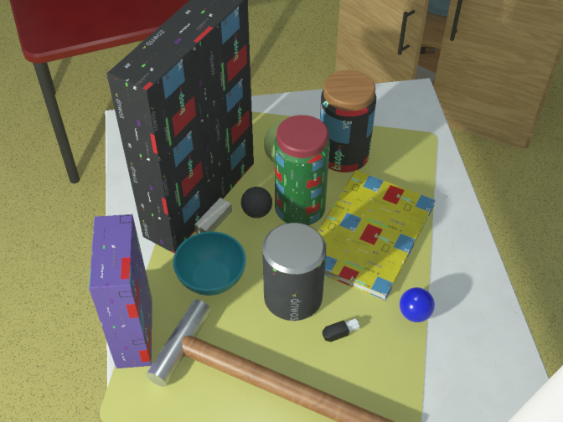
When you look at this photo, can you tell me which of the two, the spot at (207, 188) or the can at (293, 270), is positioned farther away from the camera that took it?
The spot at (207, 188).
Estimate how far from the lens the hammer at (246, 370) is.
90.4 cm.
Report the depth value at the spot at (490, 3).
197.7 cm.
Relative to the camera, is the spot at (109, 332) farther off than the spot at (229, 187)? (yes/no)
No.
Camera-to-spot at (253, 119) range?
119.8 cm.
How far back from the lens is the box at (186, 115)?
90.8 cm.
